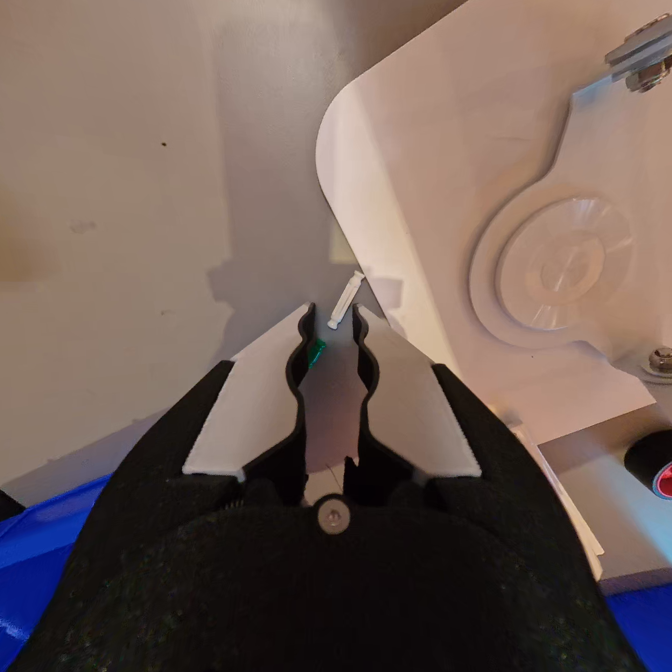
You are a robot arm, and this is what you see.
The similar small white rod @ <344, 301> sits 0.151 m from the camera.
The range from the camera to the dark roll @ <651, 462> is 0.181 m.
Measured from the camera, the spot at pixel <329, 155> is 0.124 m away.
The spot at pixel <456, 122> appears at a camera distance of 0.119 m.
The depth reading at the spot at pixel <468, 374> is 0.167 m.
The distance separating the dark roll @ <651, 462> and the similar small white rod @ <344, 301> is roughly 0.223 m.
